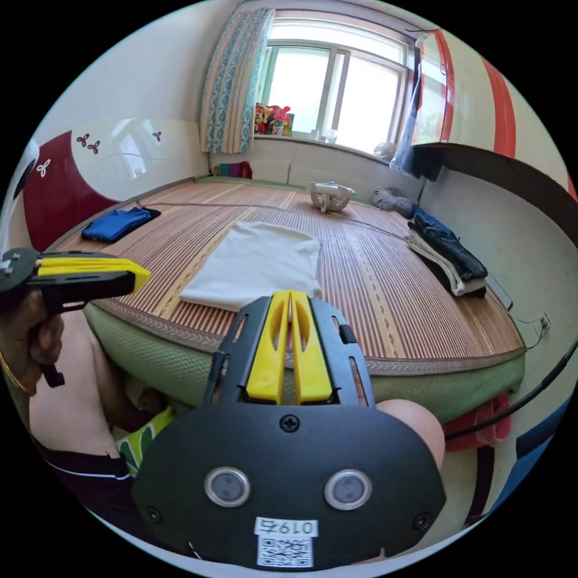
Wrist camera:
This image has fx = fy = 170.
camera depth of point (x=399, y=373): 0.218 metres.
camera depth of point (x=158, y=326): 0.237 metres.
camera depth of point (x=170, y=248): 0.396 metres.
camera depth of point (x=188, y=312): 0.270 metres.
